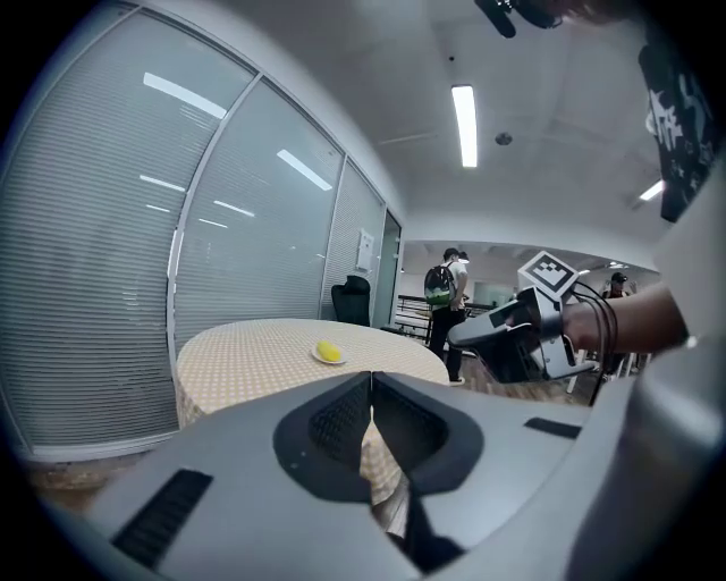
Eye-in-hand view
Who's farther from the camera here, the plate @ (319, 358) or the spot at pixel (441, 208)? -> The spot at pixel (441, 208).
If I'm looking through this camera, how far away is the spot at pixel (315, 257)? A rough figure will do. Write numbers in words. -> One hundred thirty-nine centimetres.
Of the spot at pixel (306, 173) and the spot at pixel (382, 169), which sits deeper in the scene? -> The spot at pixel (382, 169).
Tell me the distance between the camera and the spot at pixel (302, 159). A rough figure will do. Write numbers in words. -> One hundred eight centimetres.
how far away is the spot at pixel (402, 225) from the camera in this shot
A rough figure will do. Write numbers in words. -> Three hundred four centimetres.
